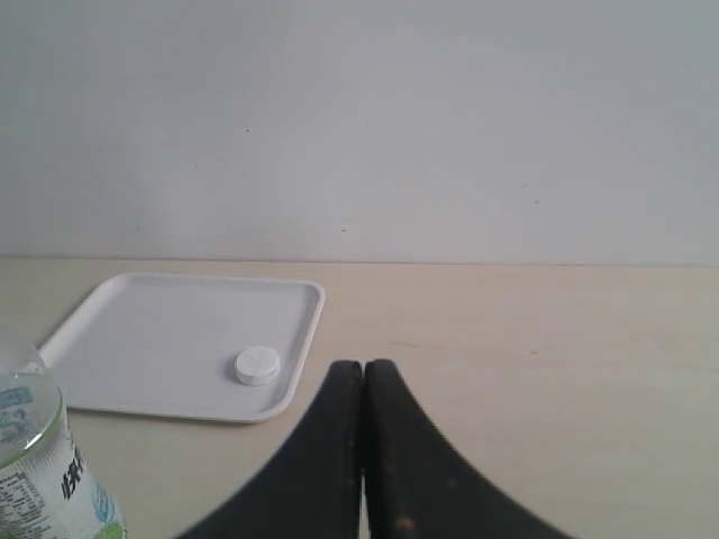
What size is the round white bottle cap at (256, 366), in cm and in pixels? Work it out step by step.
Real size: about 3.9 cm
Edge pixels: (236, 366), (279, 366)
Size in the image = 279 - 236 = 43 px
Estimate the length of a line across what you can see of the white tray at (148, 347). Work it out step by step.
Real size: about 26.2 cm
Edge pixels: (48, 340), (306, 353)
Size in the image = sqrt((306 - 48)^2 + (353 - 340)^2) = 258 px
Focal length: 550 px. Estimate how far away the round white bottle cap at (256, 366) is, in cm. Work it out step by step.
Distance = focal length * real size / size in the image = 550 * 3.9 / 43 = 49.9 cm
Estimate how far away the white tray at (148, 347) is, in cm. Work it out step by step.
Distance = focal length * real size / size in the image = 550 * 26.2 / 258 = 55.9 cm
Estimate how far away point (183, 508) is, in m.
0.40
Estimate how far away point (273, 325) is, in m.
0.57
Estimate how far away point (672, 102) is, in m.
0.52
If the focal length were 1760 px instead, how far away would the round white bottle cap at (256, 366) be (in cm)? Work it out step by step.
Distance = focal length * real size / size in the image = 1760 * 3.9 / 43 = 159.6 cm
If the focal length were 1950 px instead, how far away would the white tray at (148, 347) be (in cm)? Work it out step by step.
Distance = focal length * real size / size in the image = 1950 * 26.2 / 258 = 198.0 cm
